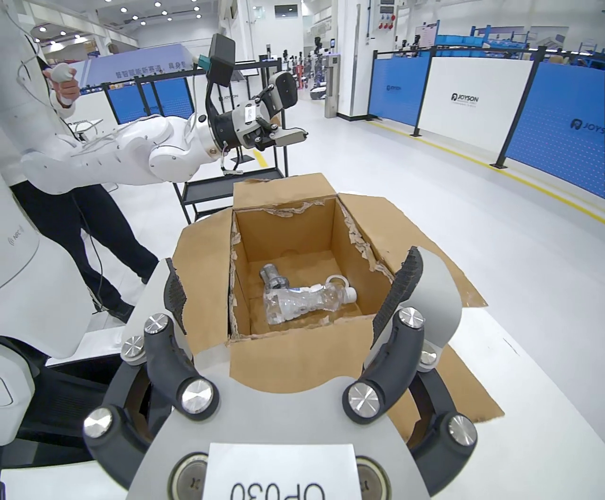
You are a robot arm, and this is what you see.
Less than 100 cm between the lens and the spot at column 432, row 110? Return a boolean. False
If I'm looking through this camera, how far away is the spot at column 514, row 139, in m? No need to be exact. 2.21 m
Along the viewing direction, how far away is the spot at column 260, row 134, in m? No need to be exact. 0.36 m
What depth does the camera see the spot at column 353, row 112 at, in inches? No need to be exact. 162 in
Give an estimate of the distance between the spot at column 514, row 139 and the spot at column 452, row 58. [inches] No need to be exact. 52 in
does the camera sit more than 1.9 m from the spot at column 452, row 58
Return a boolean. True
